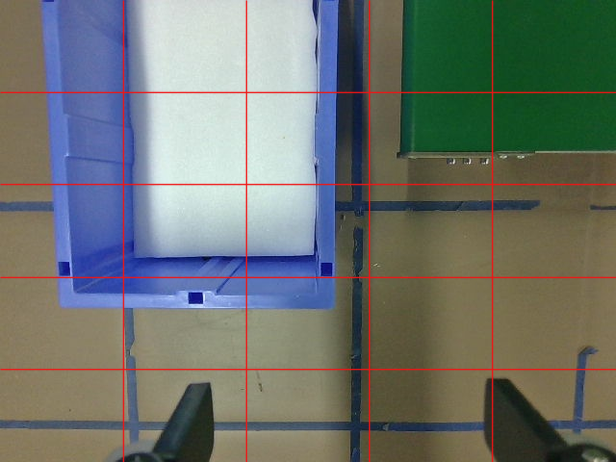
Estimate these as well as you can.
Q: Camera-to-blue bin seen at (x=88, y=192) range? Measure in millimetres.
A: 346
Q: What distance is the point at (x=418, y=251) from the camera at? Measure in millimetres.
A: 454
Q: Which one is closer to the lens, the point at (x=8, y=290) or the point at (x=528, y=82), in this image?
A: point at (x=528, y=82)
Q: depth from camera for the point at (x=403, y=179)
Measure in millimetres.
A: 445
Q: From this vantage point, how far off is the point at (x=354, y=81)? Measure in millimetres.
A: 434
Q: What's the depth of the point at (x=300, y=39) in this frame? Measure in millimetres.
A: 401
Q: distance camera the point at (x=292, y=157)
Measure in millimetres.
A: 415
